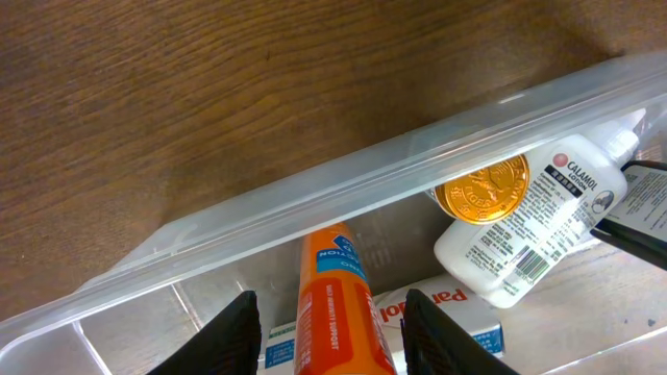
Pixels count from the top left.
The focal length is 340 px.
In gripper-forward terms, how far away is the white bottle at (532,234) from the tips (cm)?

~8 cm

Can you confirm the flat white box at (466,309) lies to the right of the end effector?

yes

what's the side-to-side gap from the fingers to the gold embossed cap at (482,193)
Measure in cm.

right by 7 cm

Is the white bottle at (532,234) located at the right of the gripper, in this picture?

yes

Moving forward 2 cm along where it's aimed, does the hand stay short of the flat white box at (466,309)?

yes

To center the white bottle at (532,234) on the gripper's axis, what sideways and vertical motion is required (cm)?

right by 10 cm, then down by 3 cm

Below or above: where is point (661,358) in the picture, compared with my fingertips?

below

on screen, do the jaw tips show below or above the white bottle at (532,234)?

below

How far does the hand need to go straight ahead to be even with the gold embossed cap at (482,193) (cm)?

~6 cm

